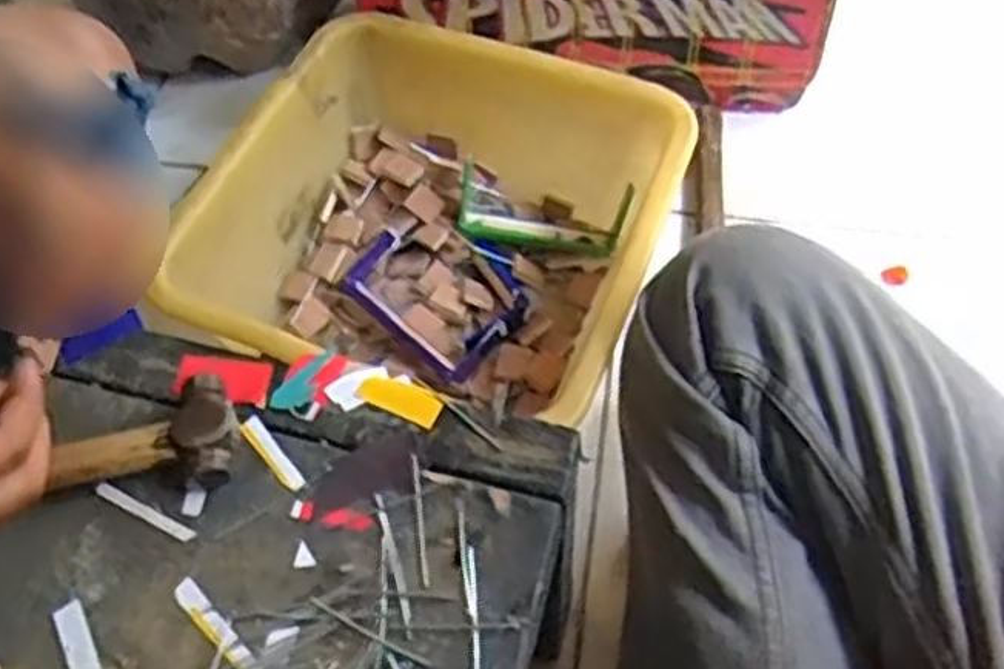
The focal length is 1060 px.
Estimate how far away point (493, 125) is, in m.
0.625
